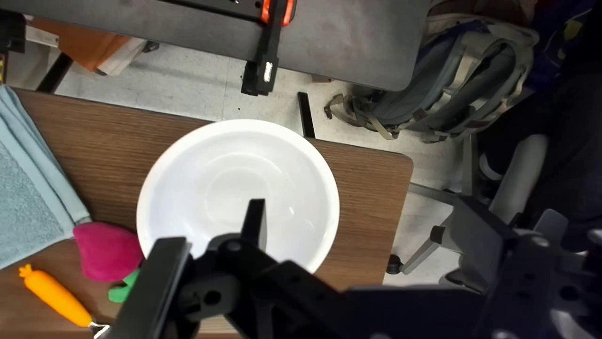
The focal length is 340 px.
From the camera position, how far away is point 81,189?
37.8 cm

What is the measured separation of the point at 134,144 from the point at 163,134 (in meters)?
0.034

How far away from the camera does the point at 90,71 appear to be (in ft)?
3.148

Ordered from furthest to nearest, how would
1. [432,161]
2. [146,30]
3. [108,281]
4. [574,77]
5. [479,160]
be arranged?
[432,161], [479,160], [574,77], [108,281], [146,30]

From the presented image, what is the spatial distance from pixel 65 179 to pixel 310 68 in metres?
0.280

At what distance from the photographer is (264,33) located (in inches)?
13.54

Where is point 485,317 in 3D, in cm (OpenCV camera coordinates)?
(4.1, 3.2, 7.6)

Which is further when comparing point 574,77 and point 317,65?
point 574,77

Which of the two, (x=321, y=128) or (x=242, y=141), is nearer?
(x=242, y=141)

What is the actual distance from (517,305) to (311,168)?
29.1 cm

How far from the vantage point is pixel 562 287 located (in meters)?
0.116

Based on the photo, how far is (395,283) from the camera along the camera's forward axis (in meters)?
1.293

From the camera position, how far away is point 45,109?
0.359 meters

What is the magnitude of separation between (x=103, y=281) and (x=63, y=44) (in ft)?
2.443

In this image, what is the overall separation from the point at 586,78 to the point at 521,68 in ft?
0.443

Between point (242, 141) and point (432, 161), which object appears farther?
point (432, 161)

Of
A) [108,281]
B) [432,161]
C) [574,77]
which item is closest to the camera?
[108,281]

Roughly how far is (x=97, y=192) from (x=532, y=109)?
99.6 cm

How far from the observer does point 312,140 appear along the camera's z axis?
43.2 centimetres

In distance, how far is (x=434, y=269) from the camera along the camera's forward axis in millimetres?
1318

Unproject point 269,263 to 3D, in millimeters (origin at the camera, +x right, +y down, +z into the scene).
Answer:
(-10, 29, 106)

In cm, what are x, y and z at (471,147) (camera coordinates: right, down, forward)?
(55.9, -7.5, 112.9)

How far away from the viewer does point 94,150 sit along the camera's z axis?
1.236 ft
